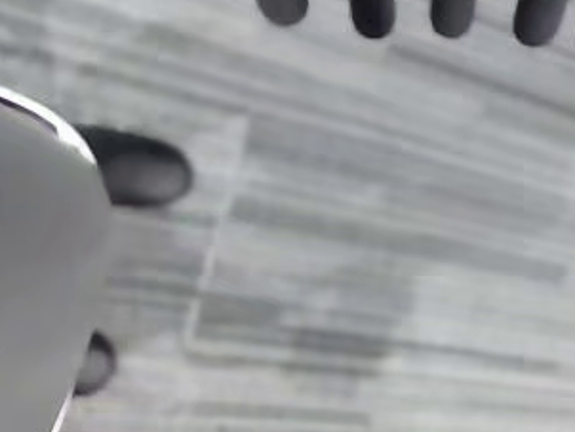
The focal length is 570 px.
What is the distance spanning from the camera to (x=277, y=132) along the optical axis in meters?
0.656

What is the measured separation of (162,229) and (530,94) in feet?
1.584

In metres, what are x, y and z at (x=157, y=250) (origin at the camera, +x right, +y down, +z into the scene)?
(-0.132, 0.033, 0.658)

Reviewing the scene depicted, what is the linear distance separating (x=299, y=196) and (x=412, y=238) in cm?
15.4

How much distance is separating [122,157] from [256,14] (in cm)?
20.2

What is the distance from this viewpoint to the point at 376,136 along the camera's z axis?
2.224 feet

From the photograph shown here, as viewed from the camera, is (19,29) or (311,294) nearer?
(19,29)

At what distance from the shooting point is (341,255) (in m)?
0.699

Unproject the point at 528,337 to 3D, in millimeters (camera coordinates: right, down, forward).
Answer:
(335, 174, 780)

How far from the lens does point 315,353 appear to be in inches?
28.17

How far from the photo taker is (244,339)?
69.5cm

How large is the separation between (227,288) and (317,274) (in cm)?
10.0

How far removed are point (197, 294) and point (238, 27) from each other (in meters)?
0.293

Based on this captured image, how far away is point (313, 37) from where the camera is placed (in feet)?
2.107

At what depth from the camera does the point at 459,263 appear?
733 mm

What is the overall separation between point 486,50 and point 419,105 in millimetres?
119

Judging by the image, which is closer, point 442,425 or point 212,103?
point 212,103

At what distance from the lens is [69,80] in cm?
60.9

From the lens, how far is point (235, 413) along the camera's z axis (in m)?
0.710

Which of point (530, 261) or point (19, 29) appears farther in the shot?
point (530, 261)

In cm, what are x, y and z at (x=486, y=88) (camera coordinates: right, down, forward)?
(25.3, -16.3, 69.4)
